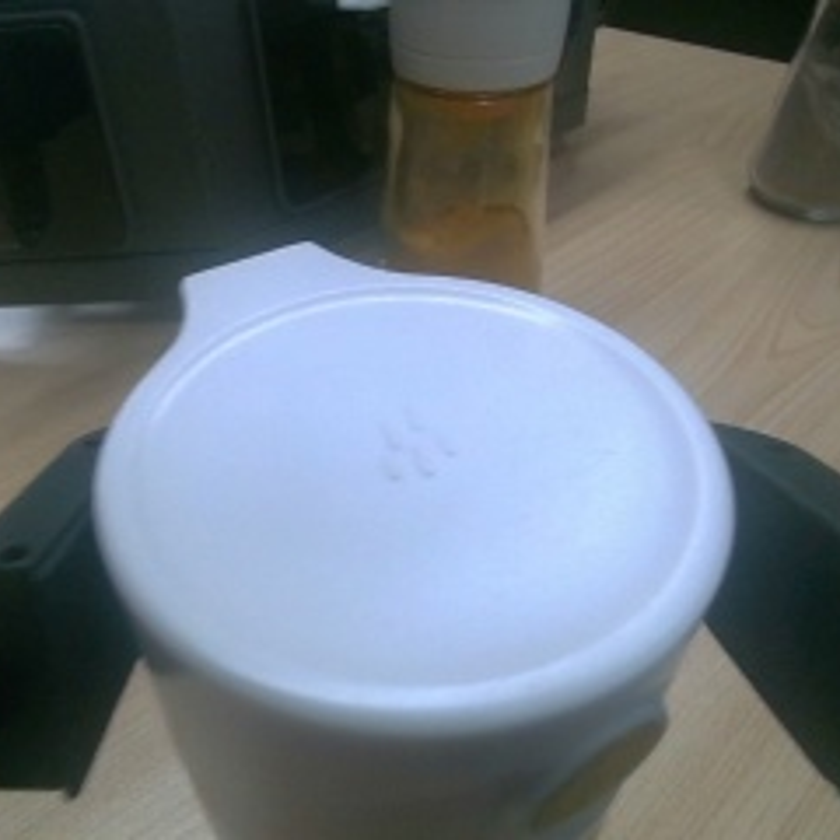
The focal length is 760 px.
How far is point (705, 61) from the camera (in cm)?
53.5
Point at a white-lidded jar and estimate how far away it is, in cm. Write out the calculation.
Location: (414, 491)
Opposite edges: (99, 542), (729, 542)
Apparent size = 729 - 99 = 630 px
True size ≈ 5.6 cm
Depth = focal length * true size / apparent size = 760 * 5.6 / 630 = 6.8 cm
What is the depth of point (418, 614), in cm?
6.2
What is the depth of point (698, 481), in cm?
7.2
